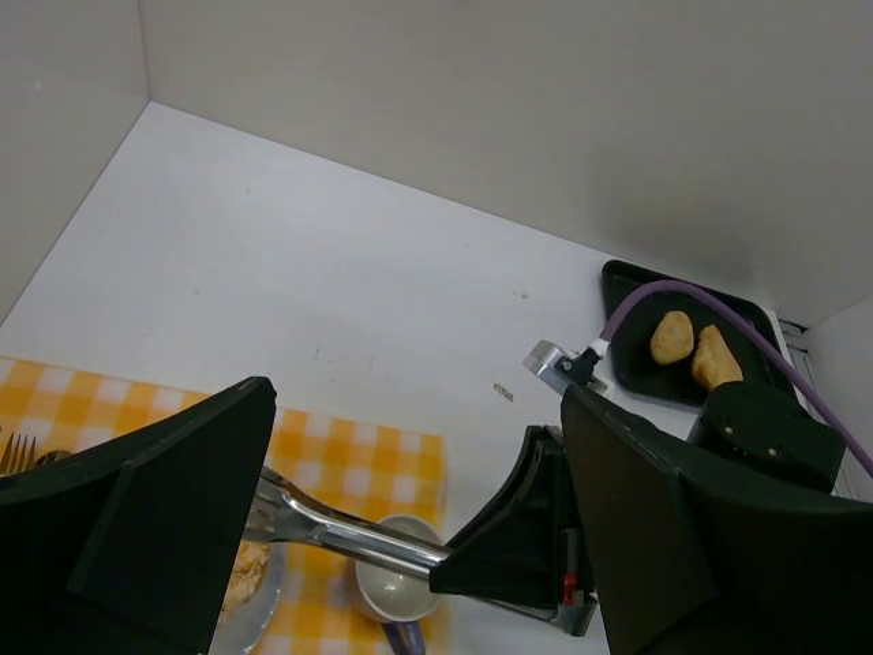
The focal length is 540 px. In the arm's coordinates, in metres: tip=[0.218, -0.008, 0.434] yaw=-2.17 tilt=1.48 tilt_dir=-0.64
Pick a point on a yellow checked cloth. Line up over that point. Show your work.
Yellow checked cloth: pixel (371, 471)
Going straight down, the gripper lands at: (271, 589)
Error right in the image ≈ 0.082 m
Error up in the image ≈ 0.119 m
Image right, in the arm's axes = (cos(yaw), sin(yaw)) = (cos(-2.17), sin(-2.17)) = (-0.564, -0.826)
Image up, in the arm's axes = (-sin(yaw), cos(yaw)) = (0.826, -0.564)
Move = error right × image right + error up × image up = 0.082 × (-0.564, -0.826) + 0.119 × (0.826, -0.564) = (0.052, -0.135) m
Goal = tip + move = (0.218, -0.008) + (0.052, -0.135) = (0.270, -0.143) m
Distance to move = √(0.052² + (-0.135)²) = 0.145 m
Lined up before the move (within 0.02 m)? 0.145 ≥ 0.02, so no
